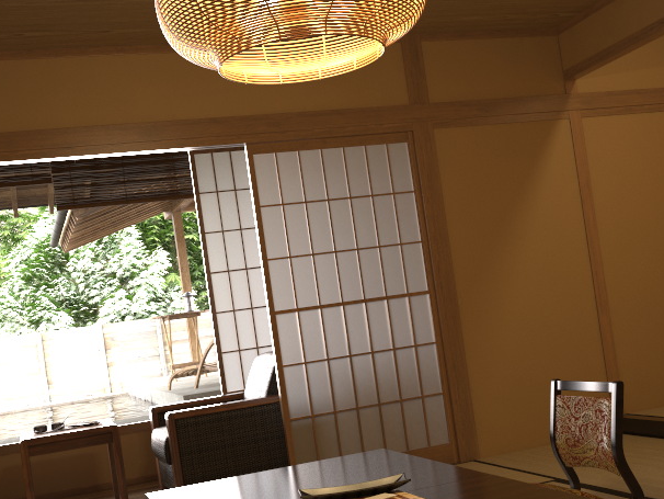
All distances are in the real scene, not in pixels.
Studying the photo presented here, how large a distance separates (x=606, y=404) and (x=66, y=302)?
14.3 metres

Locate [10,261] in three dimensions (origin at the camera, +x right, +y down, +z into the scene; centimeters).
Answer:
(-578, 22, 1759)

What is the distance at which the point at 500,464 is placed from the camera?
528cm

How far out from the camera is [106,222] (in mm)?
10344

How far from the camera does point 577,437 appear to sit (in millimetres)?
3844

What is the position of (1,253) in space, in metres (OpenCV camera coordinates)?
(-7.58, 0.11, 22.49)

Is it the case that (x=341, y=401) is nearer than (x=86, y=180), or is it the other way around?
(x=86, y=180)

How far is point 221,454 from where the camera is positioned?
18.0 feet

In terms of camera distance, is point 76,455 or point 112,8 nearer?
point 112,8

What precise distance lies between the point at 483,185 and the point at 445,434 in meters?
3.92

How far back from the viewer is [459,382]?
18.3ft

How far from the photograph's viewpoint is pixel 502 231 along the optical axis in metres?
5.77

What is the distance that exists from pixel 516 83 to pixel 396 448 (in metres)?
3.77

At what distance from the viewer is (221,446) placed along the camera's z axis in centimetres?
548

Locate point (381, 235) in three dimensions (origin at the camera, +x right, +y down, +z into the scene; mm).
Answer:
(471, -132, 9175)

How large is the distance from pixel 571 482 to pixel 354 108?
2.53m

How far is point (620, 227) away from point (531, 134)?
818 millimetres

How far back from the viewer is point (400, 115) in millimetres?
5629

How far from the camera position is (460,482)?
3.04 m

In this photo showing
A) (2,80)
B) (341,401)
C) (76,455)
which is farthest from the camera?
(341,401)

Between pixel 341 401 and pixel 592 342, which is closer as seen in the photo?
pixel 592 342

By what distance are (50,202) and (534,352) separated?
4356mm

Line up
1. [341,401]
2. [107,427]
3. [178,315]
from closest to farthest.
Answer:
[107,427] → [341,401] → [178,315]
